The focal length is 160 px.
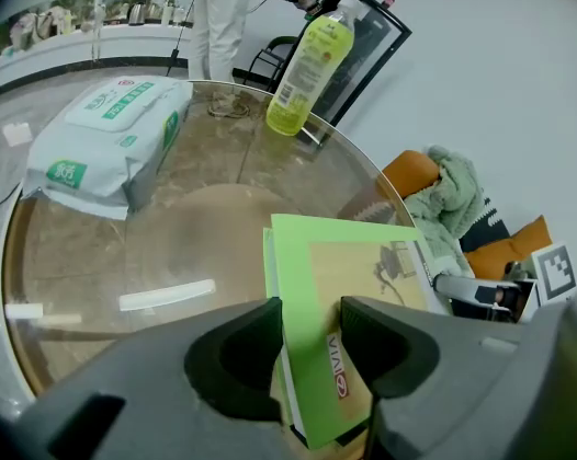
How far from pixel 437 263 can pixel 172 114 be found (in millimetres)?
609

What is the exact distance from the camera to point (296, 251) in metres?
0.117

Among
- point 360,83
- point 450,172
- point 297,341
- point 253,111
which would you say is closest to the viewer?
point 297,341

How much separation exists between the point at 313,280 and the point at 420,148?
1183 millimetres

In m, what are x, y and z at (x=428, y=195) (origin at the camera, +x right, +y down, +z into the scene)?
(0.449, -0.108, 0.415)

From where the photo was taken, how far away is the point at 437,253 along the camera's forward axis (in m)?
0.364

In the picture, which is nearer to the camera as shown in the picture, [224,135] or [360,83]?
[224,135]

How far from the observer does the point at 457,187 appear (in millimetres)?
342

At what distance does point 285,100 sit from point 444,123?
3.605ft

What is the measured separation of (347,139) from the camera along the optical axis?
14.48 inches

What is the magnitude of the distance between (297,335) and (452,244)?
0.627 m

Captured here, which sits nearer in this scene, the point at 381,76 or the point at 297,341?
the point at 297,341

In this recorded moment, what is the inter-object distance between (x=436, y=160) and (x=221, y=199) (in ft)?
2.745

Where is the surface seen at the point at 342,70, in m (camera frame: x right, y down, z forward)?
(0.306, -0.992, 0.729)

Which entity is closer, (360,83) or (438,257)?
(438,257)

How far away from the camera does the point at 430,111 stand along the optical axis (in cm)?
65.3

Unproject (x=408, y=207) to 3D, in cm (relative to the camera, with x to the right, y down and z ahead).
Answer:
(36.4, -6.6, 42.2)

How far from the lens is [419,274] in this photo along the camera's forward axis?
0.136m

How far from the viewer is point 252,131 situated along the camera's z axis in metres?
0.358

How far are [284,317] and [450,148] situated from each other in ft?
3.888

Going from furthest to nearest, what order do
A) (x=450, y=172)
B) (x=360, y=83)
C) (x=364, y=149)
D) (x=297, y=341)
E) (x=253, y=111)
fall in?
(x=364, y=149)
(x=360, y=83)
(x=450, y=172)
(x=253, y=111)
(x=297, y=341)

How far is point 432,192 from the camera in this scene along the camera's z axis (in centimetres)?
40.0

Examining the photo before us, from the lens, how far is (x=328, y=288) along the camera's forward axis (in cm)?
11.0
